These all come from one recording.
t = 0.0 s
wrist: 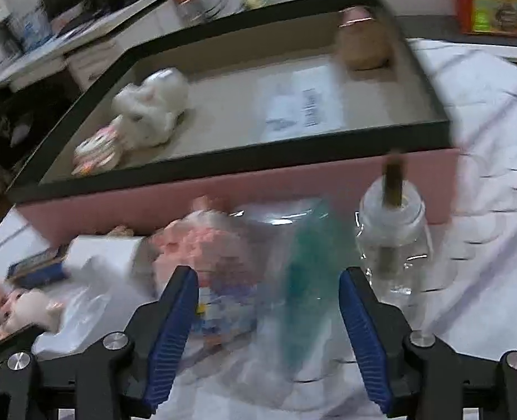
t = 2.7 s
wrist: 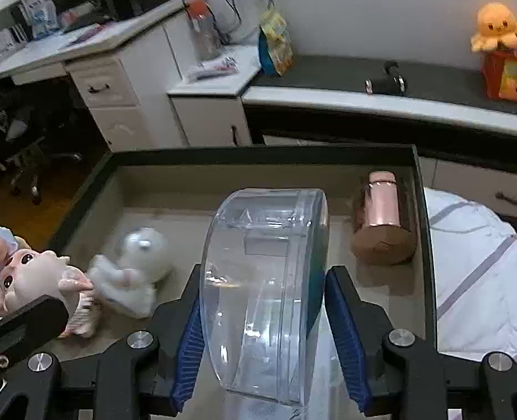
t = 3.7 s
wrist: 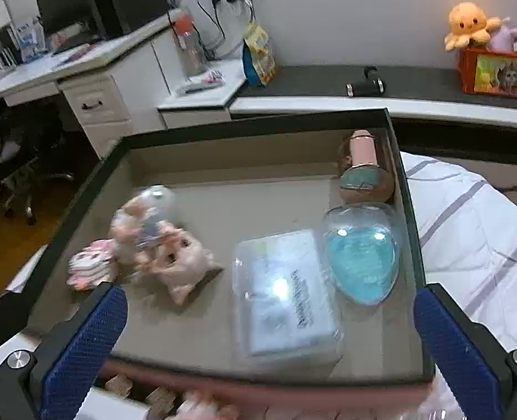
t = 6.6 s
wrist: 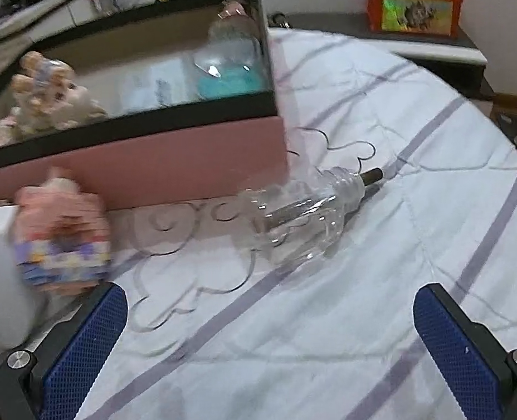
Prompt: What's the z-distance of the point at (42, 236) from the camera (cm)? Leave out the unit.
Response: 13.6

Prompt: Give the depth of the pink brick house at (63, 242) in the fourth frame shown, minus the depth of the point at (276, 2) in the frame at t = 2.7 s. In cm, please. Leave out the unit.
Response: -98.6

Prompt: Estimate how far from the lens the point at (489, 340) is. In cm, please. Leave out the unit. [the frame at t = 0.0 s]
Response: 10.7

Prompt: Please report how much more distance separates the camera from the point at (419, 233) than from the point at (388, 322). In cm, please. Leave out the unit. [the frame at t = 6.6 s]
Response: 2.4

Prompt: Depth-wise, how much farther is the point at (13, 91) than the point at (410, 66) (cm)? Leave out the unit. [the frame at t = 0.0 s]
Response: 124.3

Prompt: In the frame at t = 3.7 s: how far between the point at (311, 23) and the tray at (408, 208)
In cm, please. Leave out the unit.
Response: 120.1

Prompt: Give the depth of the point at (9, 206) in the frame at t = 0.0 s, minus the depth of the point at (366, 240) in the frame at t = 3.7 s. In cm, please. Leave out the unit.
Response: 164.6

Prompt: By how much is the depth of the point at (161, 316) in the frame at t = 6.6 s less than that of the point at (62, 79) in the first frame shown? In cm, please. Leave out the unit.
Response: 162.4

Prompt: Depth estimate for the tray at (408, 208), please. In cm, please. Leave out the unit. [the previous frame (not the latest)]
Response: 20.3

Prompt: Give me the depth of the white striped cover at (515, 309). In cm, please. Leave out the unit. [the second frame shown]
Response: 17.9

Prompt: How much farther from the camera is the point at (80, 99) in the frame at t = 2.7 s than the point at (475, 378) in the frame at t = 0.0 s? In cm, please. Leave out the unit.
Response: 185.7

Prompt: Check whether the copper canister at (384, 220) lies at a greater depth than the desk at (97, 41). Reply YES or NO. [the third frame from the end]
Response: NO

